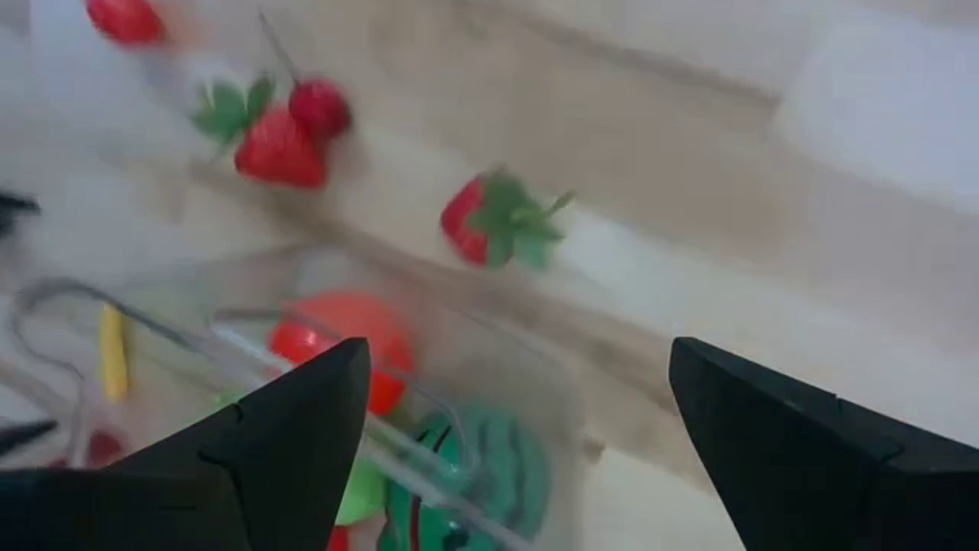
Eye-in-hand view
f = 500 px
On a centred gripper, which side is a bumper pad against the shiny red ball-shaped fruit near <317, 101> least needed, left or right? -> Right
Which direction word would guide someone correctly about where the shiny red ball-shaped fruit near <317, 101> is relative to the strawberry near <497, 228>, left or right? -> Left
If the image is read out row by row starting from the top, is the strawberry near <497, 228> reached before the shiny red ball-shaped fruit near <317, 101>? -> No
